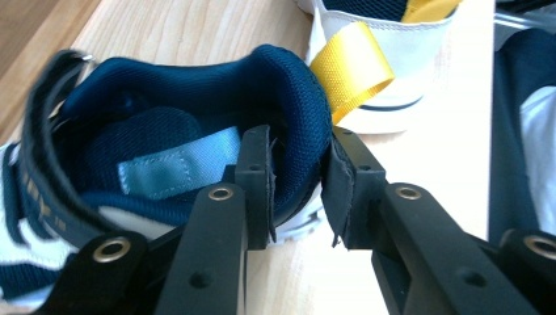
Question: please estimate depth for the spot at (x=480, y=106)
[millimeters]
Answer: Roughly 203 mm

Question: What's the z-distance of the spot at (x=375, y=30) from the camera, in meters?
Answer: Roughly 0.141 m

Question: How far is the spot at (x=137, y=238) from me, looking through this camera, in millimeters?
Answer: Roughly 64 mm

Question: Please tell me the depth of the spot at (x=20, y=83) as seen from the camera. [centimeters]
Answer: Roughly 20.1 cm

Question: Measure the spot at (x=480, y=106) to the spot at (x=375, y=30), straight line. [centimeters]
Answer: Roughly 11.9 cm

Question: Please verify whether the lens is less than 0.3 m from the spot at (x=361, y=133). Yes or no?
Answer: Yes

